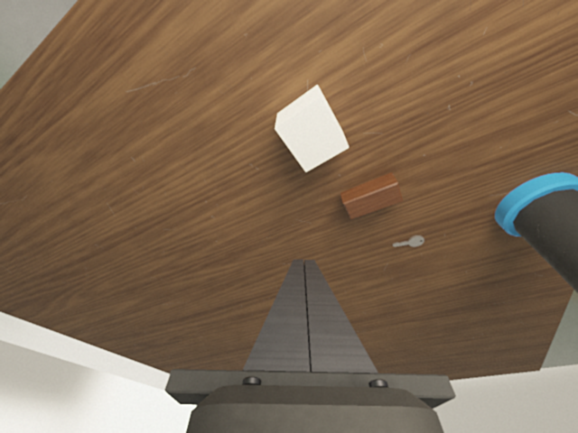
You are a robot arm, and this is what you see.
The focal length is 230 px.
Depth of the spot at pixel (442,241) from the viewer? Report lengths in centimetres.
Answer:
Roughly 35.4 centimetres
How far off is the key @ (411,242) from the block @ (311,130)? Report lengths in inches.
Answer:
Roughly 9.8 inches
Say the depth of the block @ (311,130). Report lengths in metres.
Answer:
Roughly 0.206 metres
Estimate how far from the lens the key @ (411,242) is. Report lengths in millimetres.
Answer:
Roughly 352 millimetres
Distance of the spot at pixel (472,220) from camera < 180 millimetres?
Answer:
No
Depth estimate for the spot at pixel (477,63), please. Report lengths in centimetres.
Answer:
Roughly 20.6 centimetres
